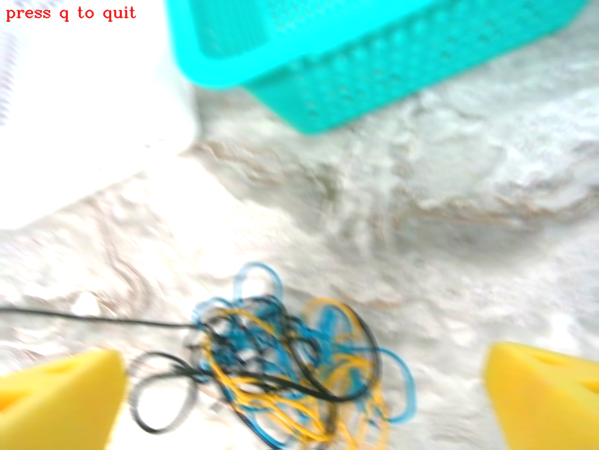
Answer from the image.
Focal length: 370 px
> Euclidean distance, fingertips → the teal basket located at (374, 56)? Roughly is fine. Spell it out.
One hundred sixty-one millimetres
